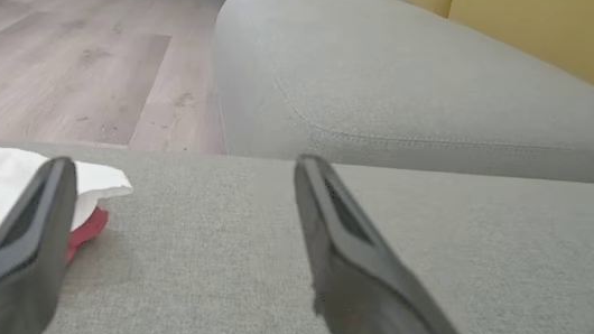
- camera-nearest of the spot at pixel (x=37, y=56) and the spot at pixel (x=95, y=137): spot at pixel (x=95, y=137)
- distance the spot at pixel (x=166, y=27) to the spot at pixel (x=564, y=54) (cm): 179.3
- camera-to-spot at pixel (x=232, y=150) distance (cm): 95.2
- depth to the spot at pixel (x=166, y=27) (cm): 250.2
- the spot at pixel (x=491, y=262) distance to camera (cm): 35.6
